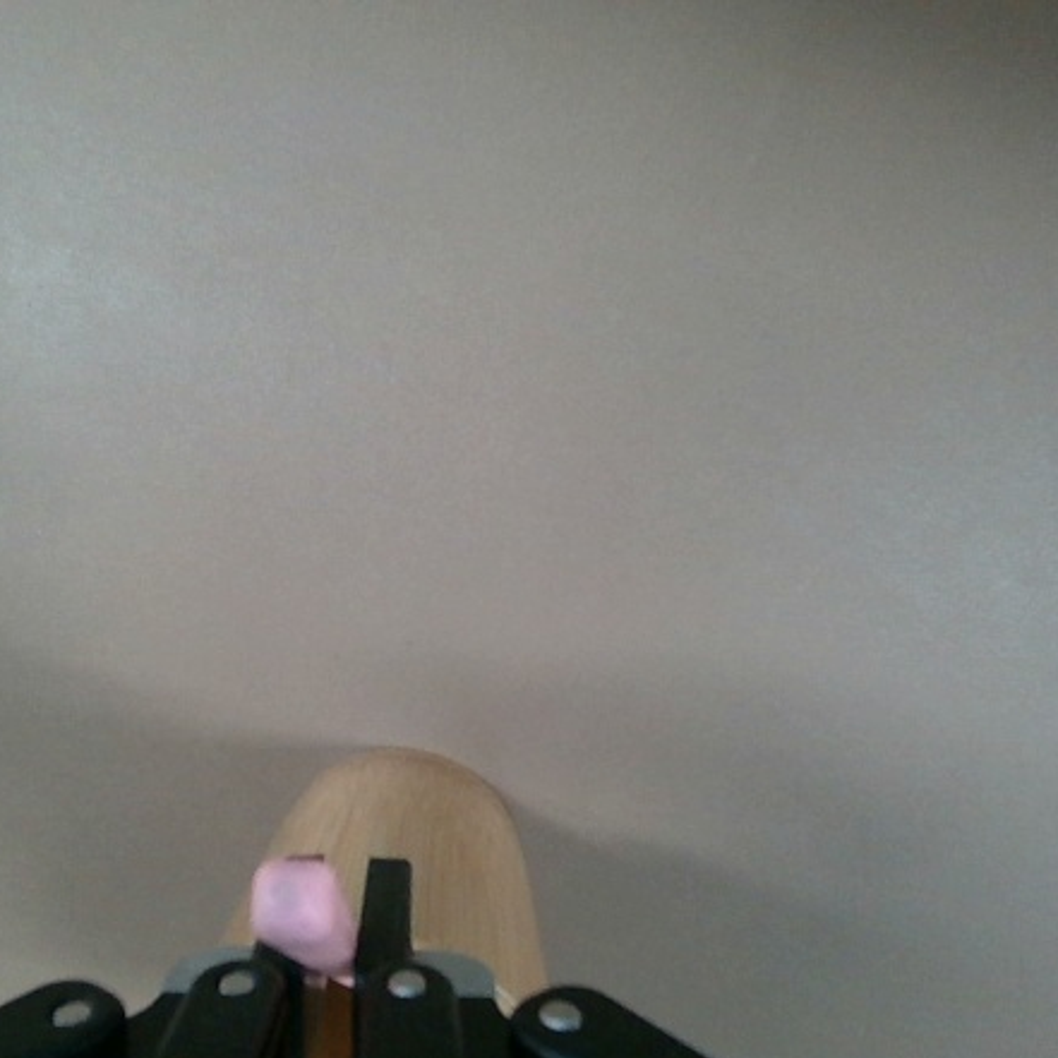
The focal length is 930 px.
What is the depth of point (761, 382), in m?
0.28
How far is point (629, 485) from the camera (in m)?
0.28
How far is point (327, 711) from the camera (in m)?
0.30
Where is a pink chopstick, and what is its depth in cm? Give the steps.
Pixel: (301, 908)
Opposite edges: (250, 918), (353, 918)
Apparent size = 353 - 250 = 103 px
Real size: about 1.5 cm
Depth = focal length * real size / apparent size = 930 * 1.5 / 103 = 13.5 cm
